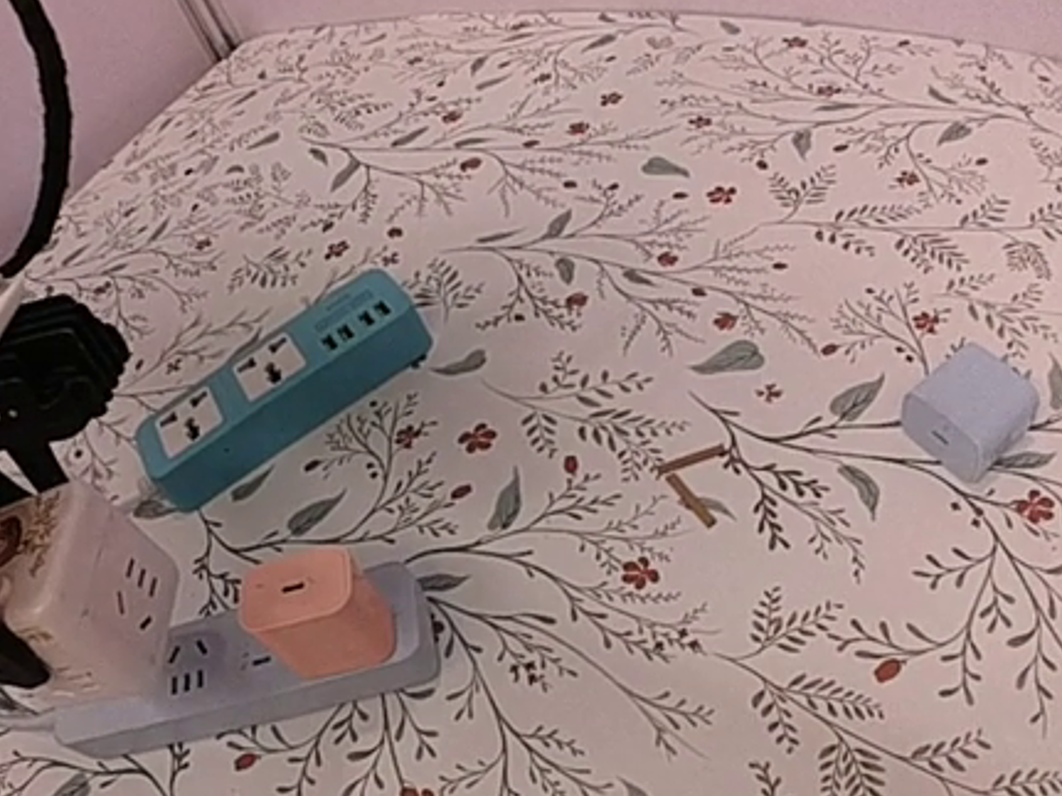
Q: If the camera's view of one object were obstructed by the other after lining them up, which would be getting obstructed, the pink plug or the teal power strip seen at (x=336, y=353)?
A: The teal power strip.
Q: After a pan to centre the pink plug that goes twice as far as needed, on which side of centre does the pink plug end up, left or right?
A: Right.
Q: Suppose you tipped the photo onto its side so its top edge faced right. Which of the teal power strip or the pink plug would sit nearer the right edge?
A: The teal power strip.
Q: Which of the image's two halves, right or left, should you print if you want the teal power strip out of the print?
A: Right.
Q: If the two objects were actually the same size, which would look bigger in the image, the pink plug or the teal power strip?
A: The pink plug.
